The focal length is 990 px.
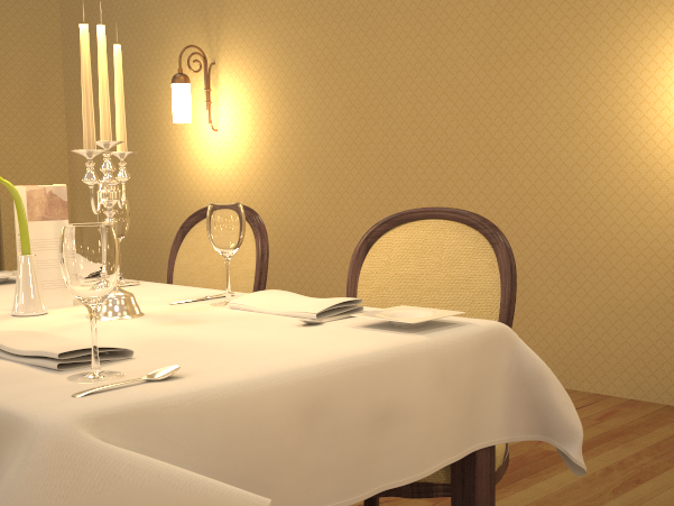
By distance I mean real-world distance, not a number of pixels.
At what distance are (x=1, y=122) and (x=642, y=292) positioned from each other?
4.70 metres

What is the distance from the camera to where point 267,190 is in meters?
5.94

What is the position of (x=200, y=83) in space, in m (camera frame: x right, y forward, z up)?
(-0.86, 6.30, 1.06)

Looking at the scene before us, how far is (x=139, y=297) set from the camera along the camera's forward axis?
238cm

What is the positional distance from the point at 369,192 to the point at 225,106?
1.28m

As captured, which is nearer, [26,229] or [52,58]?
[26,229]

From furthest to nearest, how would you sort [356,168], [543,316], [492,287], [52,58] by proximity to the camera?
[52,58] > [356,168] > [543,316] > [492,287]

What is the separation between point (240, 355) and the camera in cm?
164

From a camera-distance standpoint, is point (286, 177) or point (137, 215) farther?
point (137, 215)

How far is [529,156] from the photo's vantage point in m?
4.67

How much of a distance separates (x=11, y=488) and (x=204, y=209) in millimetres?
1896

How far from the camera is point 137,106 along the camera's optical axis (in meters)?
6.77

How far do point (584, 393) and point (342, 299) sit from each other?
9.05ft

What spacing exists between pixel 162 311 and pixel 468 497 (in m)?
0.76

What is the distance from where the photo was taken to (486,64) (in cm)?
480

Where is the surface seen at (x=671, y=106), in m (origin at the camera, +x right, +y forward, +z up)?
(1.40, 4.18, 0.61)

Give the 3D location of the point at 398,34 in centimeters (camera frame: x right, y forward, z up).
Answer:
(32, 516, 112)

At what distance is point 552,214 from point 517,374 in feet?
9.08

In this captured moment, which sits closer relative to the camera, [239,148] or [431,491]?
[431,491]

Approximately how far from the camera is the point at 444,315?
1.87m

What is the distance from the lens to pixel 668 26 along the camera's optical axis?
4162 mm

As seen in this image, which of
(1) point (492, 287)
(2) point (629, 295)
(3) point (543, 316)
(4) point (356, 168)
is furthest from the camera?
(4) point (356, 168)

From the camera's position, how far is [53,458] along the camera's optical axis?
1210 mm
